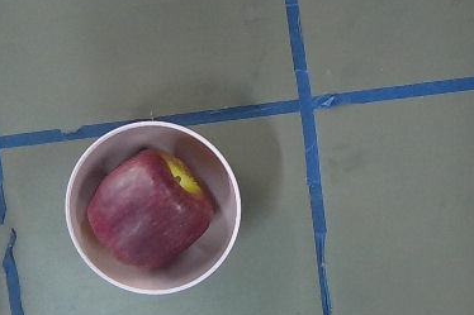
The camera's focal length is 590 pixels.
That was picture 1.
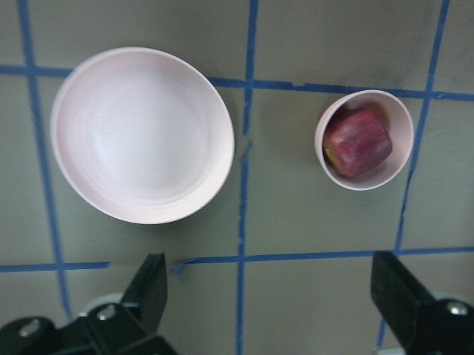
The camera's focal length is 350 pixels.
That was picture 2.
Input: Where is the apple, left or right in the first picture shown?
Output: left
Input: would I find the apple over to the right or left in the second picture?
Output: right
